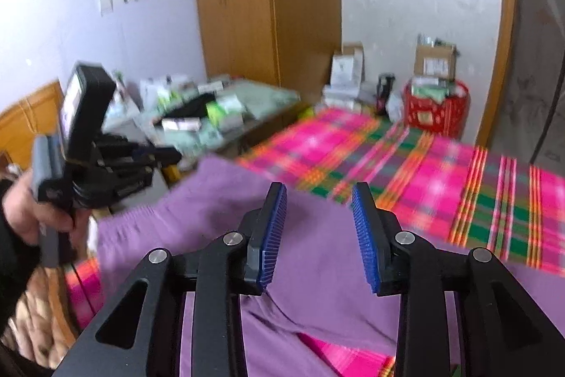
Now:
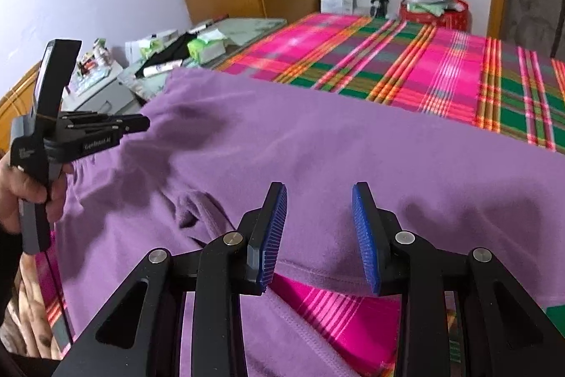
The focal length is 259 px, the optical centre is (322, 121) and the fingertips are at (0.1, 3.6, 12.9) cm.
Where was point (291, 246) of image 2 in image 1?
[308, 315]
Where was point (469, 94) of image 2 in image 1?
[449, 211]
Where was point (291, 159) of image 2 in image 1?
[313, 260]
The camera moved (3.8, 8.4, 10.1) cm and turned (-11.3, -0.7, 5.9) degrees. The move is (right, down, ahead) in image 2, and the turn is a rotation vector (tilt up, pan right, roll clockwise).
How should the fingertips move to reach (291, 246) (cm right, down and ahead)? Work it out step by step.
Same point in image 1: (308, 315)
Lens distortion: too large to triangulate
Depth ~ 16.3 cm
Right of the camera ~ -2.1 cm
Down from the camera ~ 8.6 cm
From the fingertips = (right, down, depth) - fingertips = (-2.1, 8.6, 16.3) - (0.1, 3.6, 12.9) = (-2.2, 5.0, 3.4) cm
Between the fingers? no
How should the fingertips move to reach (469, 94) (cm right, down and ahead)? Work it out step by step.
Same point in image 1: (449, 211)
Lens distortion: too large to triangulate
Depth ~ 28.6 cm
Right of the camera ~ 18.5 cm
Down from the camera ~ -3.4 cm
From the fingertips = (right, down, depth) - fingertips = (18.5, -3.4, 28.6) - (0.1, 3.6, 12.9) = (18.4, -7.0, 15.7) cm
Between the fingers? no
